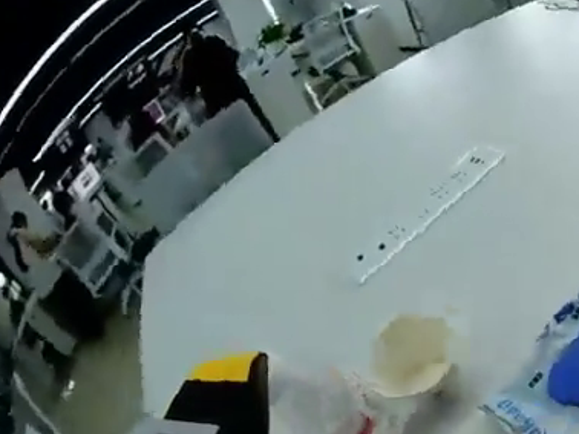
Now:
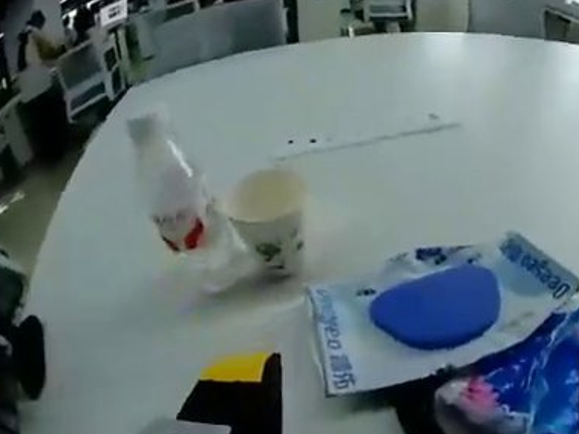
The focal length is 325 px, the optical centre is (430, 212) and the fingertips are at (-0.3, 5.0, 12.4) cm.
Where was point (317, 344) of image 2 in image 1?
out of view
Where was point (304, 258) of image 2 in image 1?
[459, 378]
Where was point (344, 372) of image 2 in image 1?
out of view
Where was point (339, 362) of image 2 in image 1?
out of view
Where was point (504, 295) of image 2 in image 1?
out of view
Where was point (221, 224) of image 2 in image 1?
[379, 402]
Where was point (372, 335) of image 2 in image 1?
[564, 414]
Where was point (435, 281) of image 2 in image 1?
out of view
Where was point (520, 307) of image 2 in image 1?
out of view
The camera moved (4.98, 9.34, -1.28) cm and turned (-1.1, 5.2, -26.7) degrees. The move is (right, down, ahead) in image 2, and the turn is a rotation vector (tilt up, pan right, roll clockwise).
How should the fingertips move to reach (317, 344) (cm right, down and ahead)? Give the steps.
In image 1: out of view, so can't triangulate
Depth by eye ≈ 20.3 cm
Right of the camera ≈ -7.8 cm
Down from the camera ≈ 9.1 cm
From the fingertips = (right, down, depth) - fingertips = (-7.8, 9.1, 20.3) - (-0.3, 5.0, 12.4) = (-7.5, 4.1, 7.9) cm
Would the fingertips close on that exact spot? no
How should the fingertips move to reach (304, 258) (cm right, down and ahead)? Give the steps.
In image 1: (459, 378)
Lens distortion: too large to triangulate
Depth by eye ≈ 27.8 cm
Right of the camera ≈ -11.5 cm
Down from the camera ≈ 4.2 cm
From the fingertips = (right, down, depth) - fingertips = (-11.5, 4.2, 27.8) - (-0.3, 5.0, 12.4) = (-11.2, -0.8, 15.4) cm
Would the fingertips close on that exact spot? no
